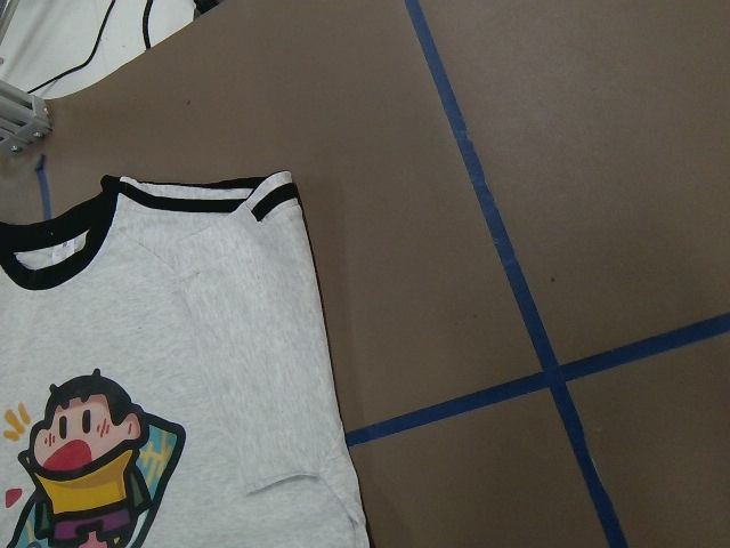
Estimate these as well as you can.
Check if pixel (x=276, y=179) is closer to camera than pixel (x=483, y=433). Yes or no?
No

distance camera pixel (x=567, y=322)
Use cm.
33.2

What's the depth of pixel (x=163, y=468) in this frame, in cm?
42.2

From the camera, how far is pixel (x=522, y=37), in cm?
37.6

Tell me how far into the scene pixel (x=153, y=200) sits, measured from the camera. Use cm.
47.1

